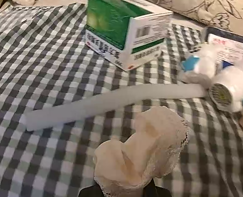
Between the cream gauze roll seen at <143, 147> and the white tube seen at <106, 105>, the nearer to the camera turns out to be the cream gauze roll.
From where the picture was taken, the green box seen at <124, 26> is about twenty-one centimetres away.
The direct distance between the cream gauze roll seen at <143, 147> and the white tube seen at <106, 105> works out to twelve centimetres.
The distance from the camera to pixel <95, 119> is nineteen centimetres.
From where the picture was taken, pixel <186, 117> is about twenty centimetres away.
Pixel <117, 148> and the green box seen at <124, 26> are sixteen centimetres apart.
